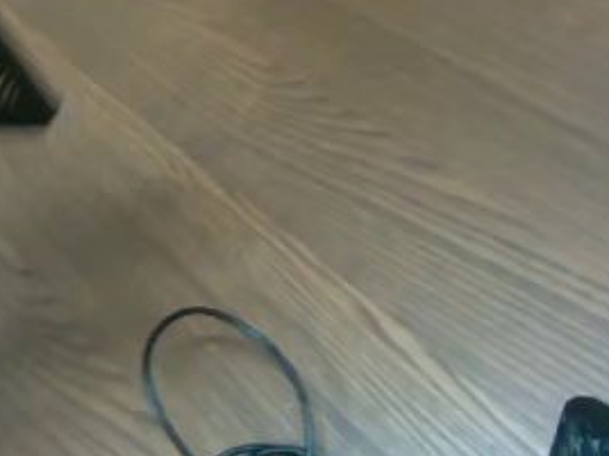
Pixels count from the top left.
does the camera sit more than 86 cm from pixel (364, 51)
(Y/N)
N.

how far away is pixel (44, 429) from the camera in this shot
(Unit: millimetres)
Depth: 536 mm.

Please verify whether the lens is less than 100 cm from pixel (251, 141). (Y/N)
Y.

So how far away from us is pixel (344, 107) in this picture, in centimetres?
It's 63.8 cm away.

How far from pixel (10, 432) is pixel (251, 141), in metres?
Around 0.302 m, point to point.

